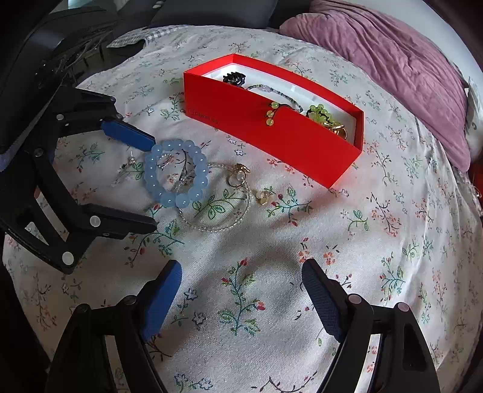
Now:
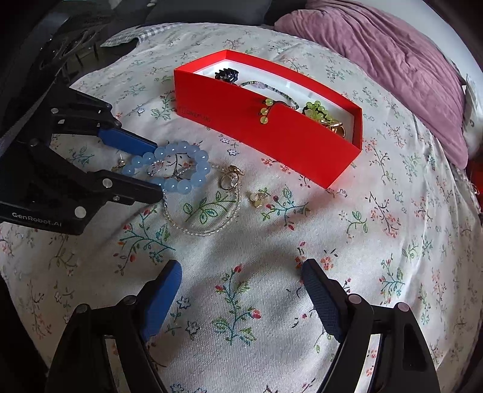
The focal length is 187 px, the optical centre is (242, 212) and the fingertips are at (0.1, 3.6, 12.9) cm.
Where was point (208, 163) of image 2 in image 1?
[215, 163]
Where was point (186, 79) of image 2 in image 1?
[194, 82]
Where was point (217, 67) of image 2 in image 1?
[225, 70]
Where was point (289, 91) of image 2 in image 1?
[294, 95]
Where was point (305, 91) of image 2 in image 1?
[308, 95]
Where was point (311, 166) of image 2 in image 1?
[314, 166]
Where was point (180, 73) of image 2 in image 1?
[189, 76]
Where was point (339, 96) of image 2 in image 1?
[342, 99]
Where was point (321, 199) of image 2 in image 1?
[324, 198]
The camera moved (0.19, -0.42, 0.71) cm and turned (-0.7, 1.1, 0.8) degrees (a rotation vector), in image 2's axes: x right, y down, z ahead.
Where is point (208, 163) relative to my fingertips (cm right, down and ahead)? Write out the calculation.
Same point in image 1: (215, 163)
Lens distortion: small
With the camera's turn undone = (215, 163) rotated by (0.7, -1.1, -0.8) degrees = (211, 161)
Disparity in x = 211 - 208 = 3 px, too small to triangulate
Depth by eye ≈ 14.9 cm
Right of the camera ≈ -2.8 cm
Down from the camera ≈ -4.1 cm
From the fingertips = (right, down, depth) - fingertips = (-2.8, -4.1, 14.9) - (0.1, 3.6, 12.9) = (-2.9, -7.7, 2.0) cm
Is that point where the fingertips would close? no
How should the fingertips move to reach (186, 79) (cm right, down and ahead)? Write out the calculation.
Same point in image 1: (194, 82)
Lens distortion: too large to triangulate
Depth by eye ≈ 13.1 cm
Right of the camera ≈ -5.1 cm
Down from the camera ≈ -11.9 cm
From the fingertips = (right, down, depth) - fingertips = (-5.1, -11.9, 13.1) - (0.1, 3.6, 12.9) = (-5.2, -15.5, 0.2) cm
Is that point where the fingertips would close? no
